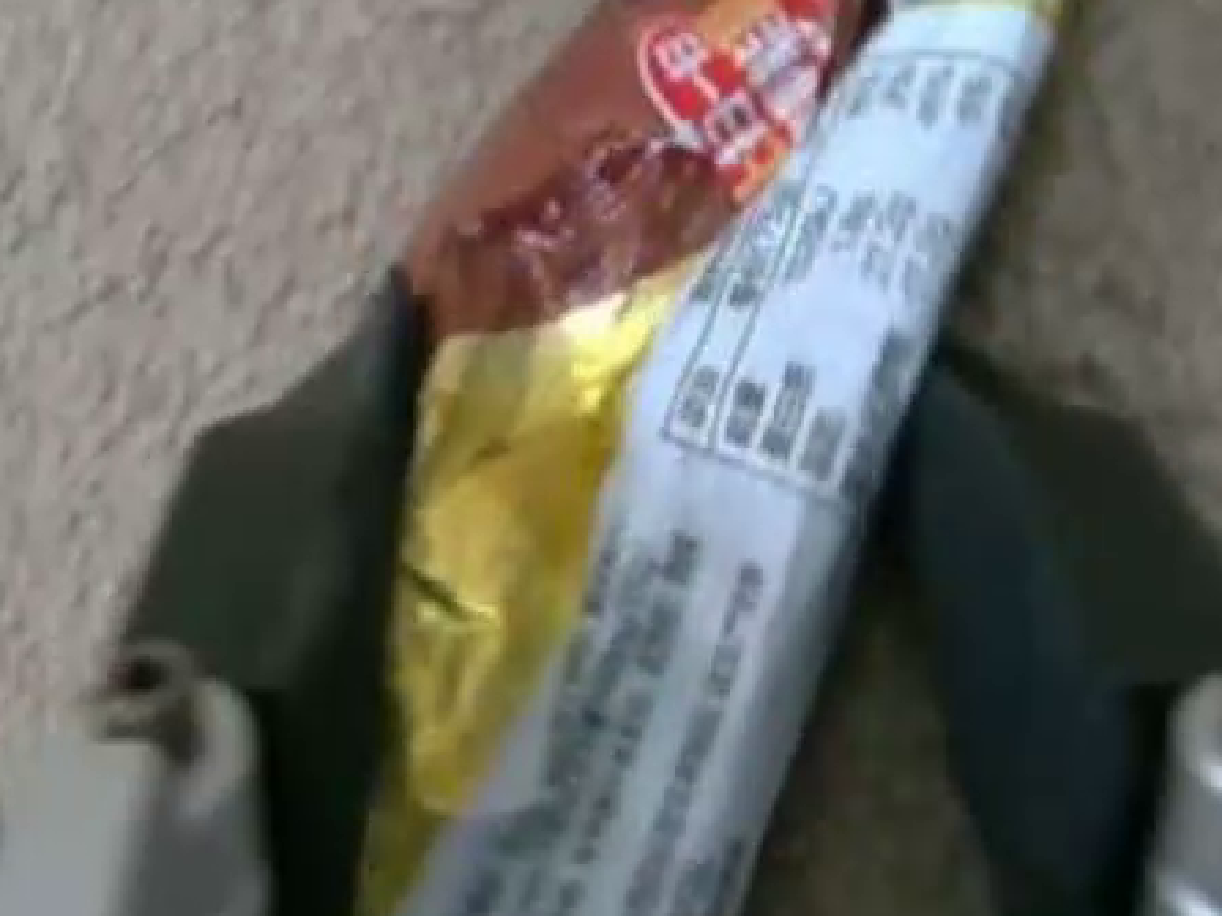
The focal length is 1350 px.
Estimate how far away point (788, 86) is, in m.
0.12
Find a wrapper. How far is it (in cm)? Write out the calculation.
Pixel: (684, 266)
Edge pixels: (408, 270), (890, 440)
Apparent span = √((890 − 408)² + (440 − 270)²) = 511 px
Actual span ≈ 4.3 cm
Distance = focal length × actual span / apparent span = 1350 × 4.3 / 511 = 11.4 cm
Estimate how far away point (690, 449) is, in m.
0.11
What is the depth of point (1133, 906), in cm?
8.8
